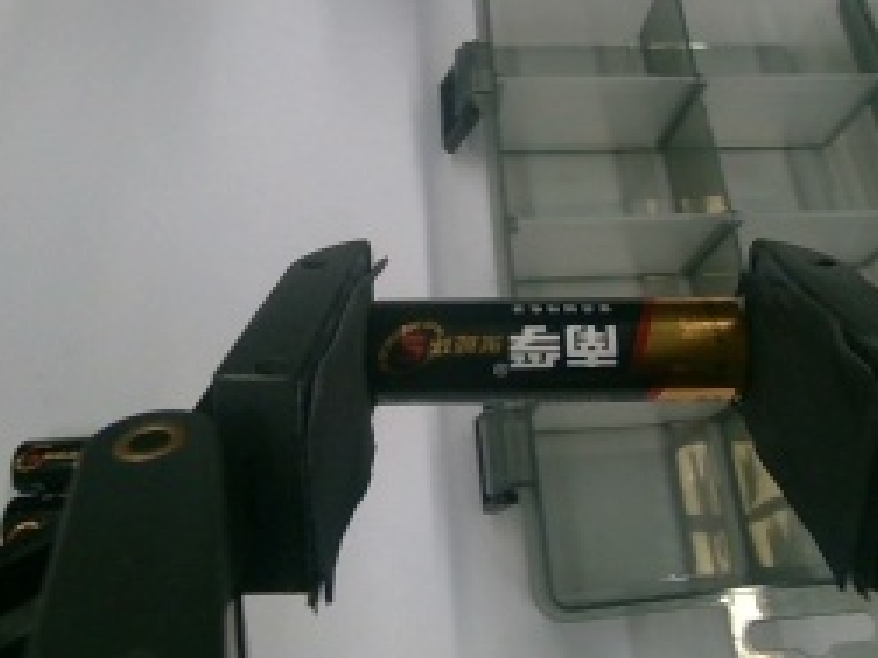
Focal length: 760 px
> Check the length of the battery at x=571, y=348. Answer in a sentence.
Physically, the battery at x=571, y=348 is about 1.7 in in length.
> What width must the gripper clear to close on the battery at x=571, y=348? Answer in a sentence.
The real width of the battery at x=571, y=348 is roughly 0.4 in.
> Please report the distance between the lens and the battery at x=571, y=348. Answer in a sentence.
From the look of it, the battery at x=571, y=348 is 3.4 in from the camera.
